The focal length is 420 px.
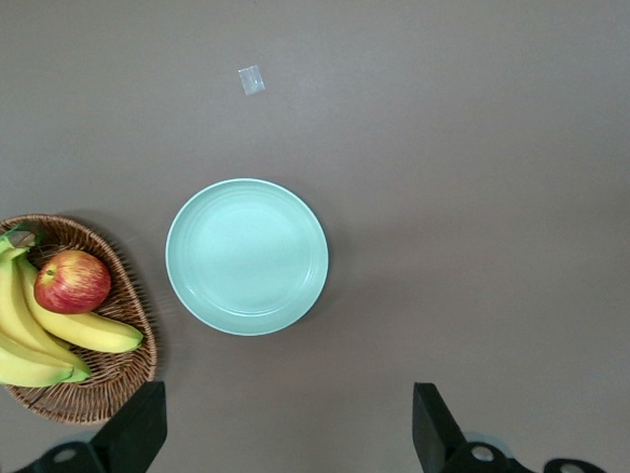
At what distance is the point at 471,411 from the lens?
58.0 centimetres

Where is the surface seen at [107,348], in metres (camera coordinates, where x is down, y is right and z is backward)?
(0.134, -0.249, -0.501)

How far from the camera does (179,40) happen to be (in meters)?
0.485

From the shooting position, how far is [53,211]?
1.713 ft

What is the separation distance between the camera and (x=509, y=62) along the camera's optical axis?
492 mm

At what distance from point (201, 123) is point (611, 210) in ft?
1.728

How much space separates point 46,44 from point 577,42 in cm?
62.6

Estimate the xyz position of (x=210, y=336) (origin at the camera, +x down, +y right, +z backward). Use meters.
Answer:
(0.132, -0.138, -0.556)

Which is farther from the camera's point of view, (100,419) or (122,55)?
(100,419)

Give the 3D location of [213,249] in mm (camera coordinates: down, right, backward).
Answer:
(17, -129, -530)

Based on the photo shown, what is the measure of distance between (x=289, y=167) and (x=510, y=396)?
435 mm

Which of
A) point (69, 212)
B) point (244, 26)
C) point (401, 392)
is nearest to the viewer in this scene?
point (244, 26)

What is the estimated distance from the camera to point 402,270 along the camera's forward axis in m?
0.541

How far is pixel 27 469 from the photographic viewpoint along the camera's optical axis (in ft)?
0.348

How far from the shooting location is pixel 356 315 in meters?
0.552

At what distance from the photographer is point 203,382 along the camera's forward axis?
0.569 metres

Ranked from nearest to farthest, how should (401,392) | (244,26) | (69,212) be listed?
(244,26) → (69,212) → (401,392)

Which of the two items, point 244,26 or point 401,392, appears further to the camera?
point 401,392

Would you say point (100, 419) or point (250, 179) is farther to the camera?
point (100, 419)

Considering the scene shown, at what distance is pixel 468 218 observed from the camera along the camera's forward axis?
528 mm

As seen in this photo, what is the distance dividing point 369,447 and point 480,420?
16.1 cm

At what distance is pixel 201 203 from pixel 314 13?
260mm

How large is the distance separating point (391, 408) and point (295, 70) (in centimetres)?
46.1
